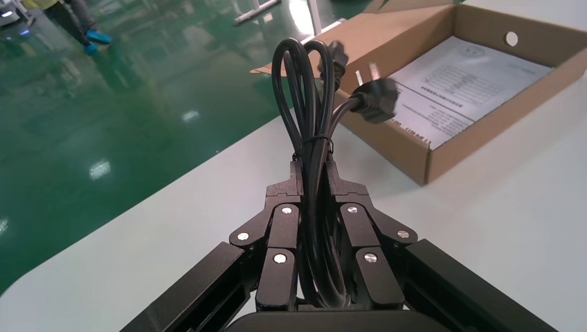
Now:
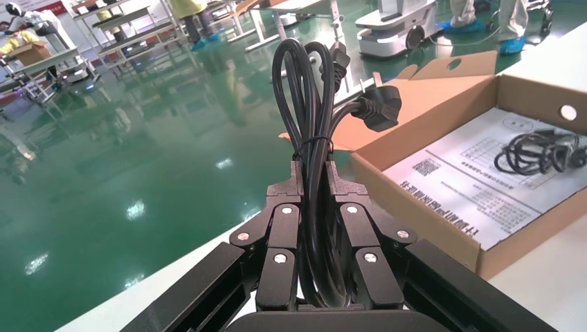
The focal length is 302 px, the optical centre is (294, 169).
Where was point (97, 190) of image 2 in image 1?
[55, 148]
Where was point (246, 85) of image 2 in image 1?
[207, 30]
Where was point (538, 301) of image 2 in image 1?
[473, 189]
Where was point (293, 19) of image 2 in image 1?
out of view
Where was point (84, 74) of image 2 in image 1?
[15, 16]
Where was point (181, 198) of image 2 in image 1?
[148, 151]
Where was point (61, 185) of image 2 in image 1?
[11, 145]
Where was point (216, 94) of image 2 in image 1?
[174, 40]
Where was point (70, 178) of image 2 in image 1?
[19, 137]
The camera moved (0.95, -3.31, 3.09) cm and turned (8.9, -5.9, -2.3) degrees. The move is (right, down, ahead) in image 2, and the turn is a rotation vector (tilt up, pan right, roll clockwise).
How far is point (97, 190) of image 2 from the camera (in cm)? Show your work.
Same point in image 1: (55, 148)
Lens distortion: small
Without the rotation = (55, 148) rotated by (-8.9, 5.9, 2.3) degrees = (102, 187)
Shift in x = 102 - 97 = 5 px, too small to triangulate
Estimated depth: about 252.9 cm
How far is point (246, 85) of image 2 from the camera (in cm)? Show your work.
Same point in image 1: (207, 30)
Lens distortion: small
Without the rotation = (207, 30) rotated by (-8.9, 5.9, 2.3) degrees = (248, 83)
Shift in x = 248 - 246 = 2 px, too small to triangulate
Estimated depth: about 329.3 cm
